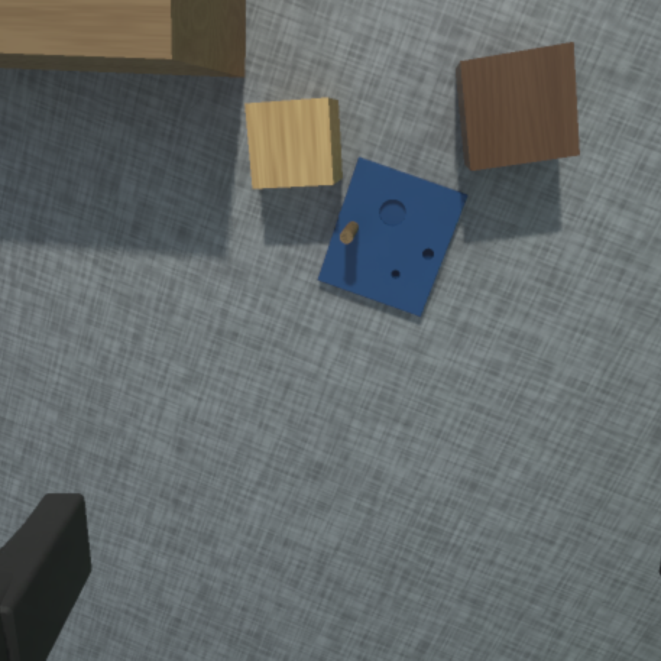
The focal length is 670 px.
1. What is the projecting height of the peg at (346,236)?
3 cm
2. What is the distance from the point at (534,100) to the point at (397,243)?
10 cm
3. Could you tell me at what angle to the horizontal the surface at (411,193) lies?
0°
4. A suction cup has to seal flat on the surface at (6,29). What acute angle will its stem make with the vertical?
0°
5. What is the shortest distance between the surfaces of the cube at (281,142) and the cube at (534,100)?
6 cm
